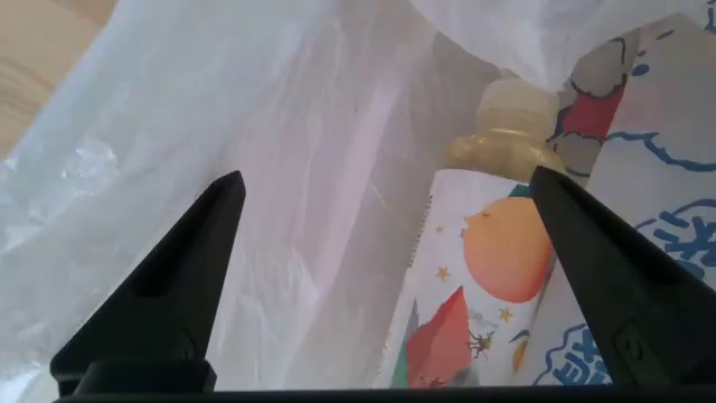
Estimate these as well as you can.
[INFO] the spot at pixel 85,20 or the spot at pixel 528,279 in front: the spot at pixel 528,279
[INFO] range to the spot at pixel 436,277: 0.160m
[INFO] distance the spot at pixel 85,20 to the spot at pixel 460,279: 0.441m
